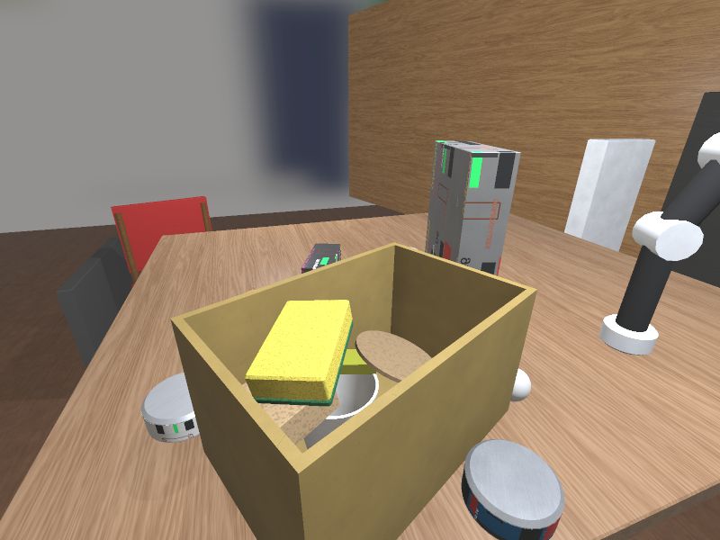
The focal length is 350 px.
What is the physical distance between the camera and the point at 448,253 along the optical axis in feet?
1.626

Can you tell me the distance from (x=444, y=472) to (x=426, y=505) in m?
0.034

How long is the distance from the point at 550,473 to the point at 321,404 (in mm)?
226

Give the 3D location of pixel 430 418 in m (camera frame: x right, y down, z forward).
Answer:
(0.055, 0.117, 0.272)

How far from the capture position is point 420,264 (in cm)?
46.1

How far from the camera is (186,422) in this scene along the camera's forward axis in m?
0.379

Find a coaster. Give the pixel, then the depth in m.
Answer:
(390,354), 0.371 m

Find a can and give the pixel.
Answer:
(511, 491)

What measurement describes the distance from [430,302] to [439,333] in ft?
0.144

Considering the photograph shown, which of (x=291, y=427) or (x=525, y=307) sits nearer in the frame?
(x=291, y=427)

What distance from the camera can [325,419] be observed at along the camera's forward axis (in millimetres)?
311

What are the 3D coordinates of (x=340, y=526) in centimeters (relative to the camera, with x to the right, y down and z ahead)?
(-1.3, 16.6, 22.4)

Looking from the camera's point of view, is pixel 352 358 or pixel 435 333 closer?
pixel 352 358

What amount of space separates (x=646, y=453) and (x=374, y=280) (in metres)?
0.362

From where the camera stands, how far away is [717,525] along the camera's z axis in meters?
1.163

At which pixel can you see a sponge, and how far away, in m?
(302, 354), 0.287 m

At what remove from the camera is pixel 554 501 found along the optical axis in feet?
0.974

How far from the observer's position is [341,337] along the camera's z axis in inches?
12.33

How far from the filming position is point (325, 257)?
0.465 metres

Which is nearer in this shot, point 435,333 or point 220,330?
point 220,330
